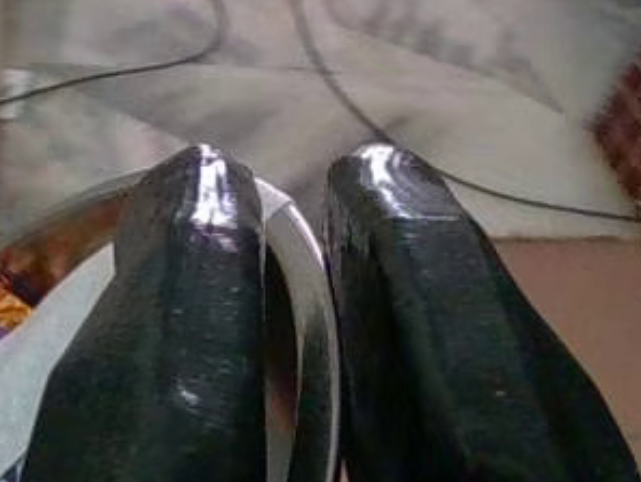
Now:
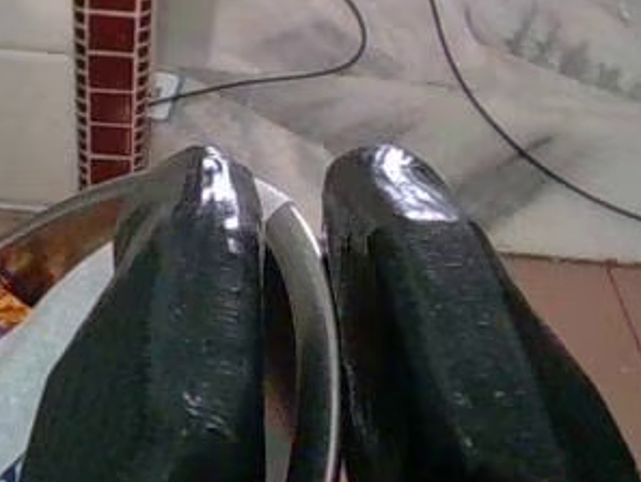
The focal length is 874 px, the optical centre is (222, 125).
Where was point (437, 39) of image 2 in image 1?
[294, 23]
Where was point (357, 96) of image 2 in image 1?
[215, 84]
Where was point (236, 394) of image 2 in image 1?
on the gripper
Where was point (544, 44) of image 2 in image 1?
[402, 23]
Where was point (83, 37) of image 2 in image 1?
out of view
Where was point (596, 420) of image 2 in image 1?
on the gripper
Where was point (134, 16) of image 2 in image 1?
out of view
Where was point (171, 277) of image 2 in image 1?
on the gripper
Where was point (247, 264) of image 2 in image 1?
on the gripper
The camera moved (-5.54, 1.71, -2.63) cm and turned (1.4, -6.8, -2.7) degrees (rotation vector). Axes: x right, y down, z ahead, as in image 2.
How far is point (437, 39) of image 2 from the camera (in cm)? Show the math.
Match in image 1: (294, 23)
Lens distortion: small
With the camera's turn undone = (294, 23) rotated by (-1.4, 6.8, 2.7) degrees = (404, 49)
Parallax in x = 404 - 437 = -33 px
Pixels from centre = 404 - 222 = 182 px
Depth = (focal length * move right - pixels from centre * move ahead) / parallax = (874 * (-5.54) - 182 * (-2.63)) / (-33) = (-4841.96 - (-478.66)) / (-33) = -4363.3 / (-33) = 132.2 cm
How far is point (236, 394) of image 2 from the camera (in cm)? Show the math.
Match in image 1: it moves with the camera, so can't triangulate
Estimated depth ≈ 6.1 cm
